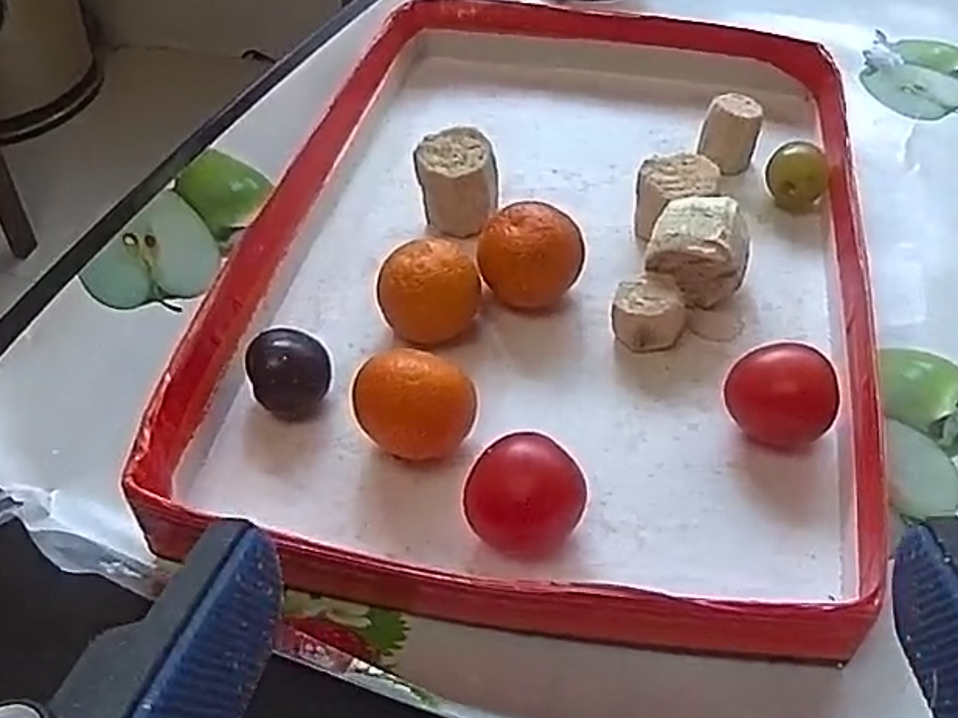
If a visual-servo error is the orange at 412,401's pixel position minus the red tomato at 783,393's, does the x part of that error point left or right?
left
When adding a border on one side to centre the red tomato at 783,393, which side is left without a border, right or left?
left
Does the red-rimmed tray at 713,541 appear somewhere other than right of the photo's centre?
no
